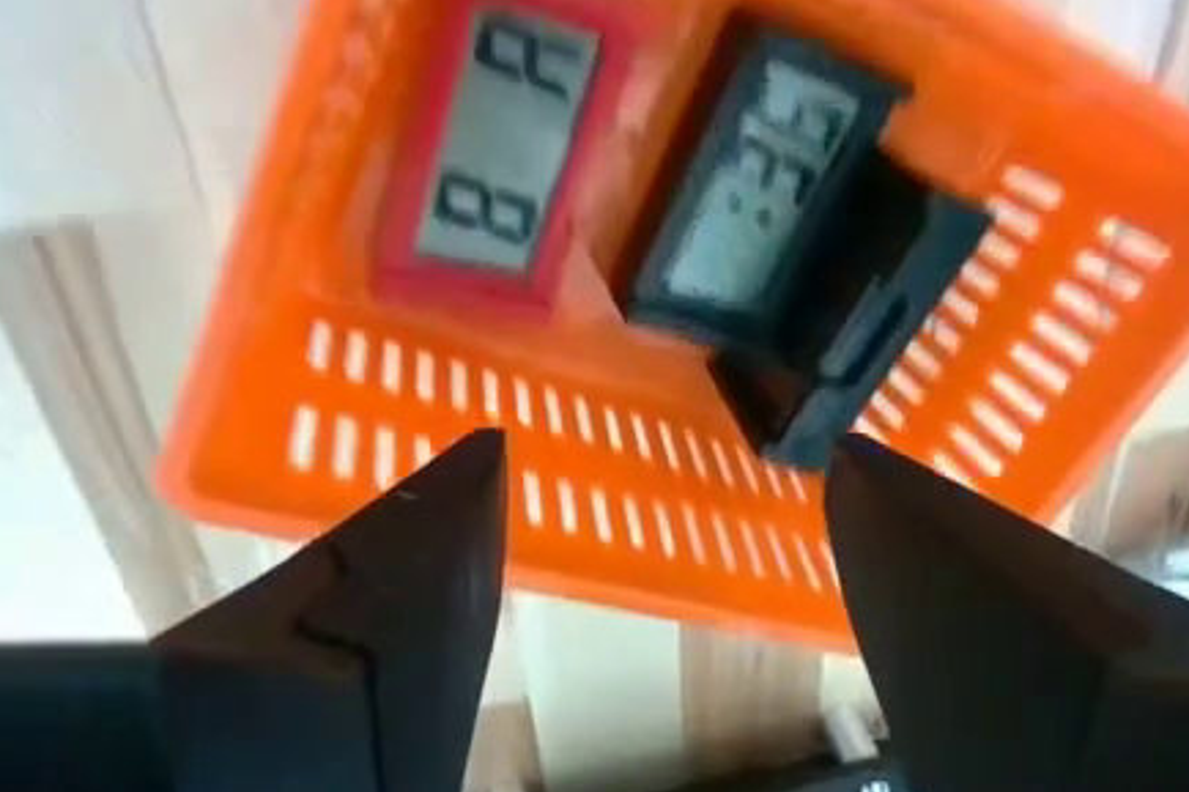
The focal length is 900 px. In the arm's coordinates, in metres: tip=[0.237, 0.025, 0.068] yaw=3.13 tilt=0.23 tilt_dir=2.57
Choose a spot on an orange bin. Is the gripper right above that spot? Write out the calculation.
Orange bin: at (612, 341)
Going straight down, the gripper lands at: (562, 239)
Error right in the picture ≈ 0.011 m
Error up in the picture ≈ -0.028 m
Picture right, in the arm's axes = (cos(yaw), sin(yaw)) = (cos(3.13), sin(3.13)) = (-1.000, 0.012)
Picture up, in the arm's axes = (-sin(yaw), cos(yaw)) = (-0.012, -1.000)
Move = error right × picture right + error up × picture up = 0.011 × (-1.000, 0.012) + (-0.028) × (-0.012, -1.000) = (-0.011, 0.028) m
Goal = tip + move = (0.237, 0.025) + (-0.011, 0.028) = (0.226, 0.053) m
Length of the move = √((-0.011)² + 0.028²) = 0.030 m
Lined up (within 0.02 m)? 0.030 ≥ 0.02, so no
